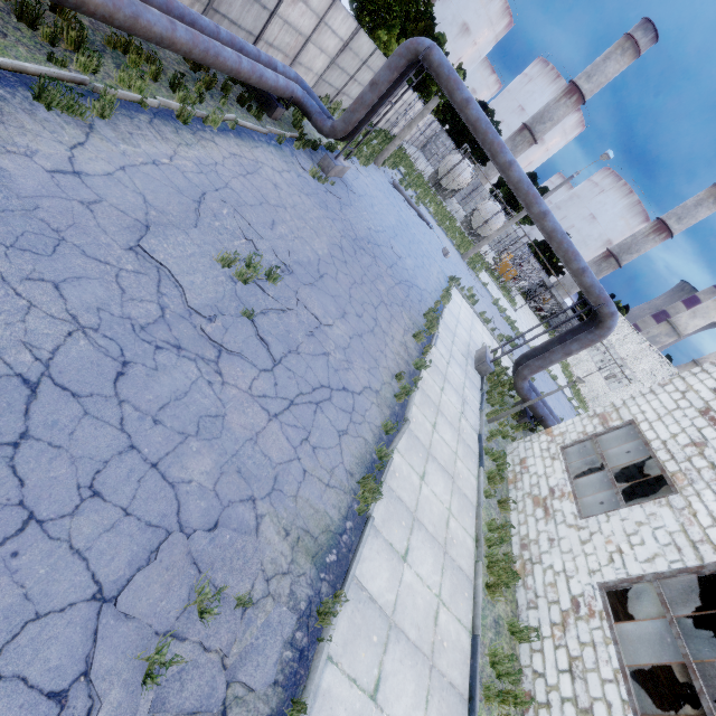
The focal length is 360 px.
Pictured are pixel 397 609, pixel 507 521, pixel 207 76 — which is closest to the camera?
pixel 397 609

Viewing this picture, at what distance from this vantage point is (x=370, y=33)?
26.5m

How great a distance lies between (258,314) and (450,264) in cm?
1884

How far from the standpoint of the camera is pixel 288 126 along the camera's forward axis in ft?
44.8

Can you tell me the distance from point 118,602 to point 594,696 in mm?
7595

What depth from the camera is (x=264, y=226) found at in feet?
28.0

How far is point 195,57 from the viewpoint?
27.7 feet

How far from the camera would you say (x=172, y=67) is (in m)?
9.34

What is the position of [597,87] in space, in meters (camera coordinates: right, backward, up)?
(50.44, -75.25, 56.79)

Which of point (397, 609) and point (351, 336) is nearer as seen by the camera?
point (397, 609)

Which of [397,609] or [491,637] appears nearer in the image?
[397,609]

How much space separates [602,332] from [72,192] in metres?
15.4

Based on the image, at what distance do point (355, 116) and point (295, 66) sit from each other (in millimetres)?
6591

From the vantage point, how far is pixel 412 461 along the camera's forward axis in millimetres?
8047

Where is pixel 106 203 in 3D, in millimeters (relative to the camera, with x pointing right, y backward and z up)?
(-3875, -5523, 2391)

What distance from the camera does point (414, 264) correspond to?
16.8 m

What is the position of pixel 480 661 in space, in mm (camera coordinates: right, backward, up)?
(2172, -6348, -5386)

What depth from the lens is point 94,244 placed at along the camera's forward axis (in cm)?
500

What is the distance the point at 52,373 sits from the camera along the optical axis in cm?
383

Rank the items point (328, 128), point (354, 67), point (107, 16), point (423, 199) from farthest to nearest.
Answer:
1. point (423, 199)
2. point (354, 67)
3. point (328, 128)
4. point (107, 16)

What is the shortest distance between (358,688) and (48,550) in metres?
3.87

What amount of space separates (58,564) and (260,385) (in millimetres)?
3241
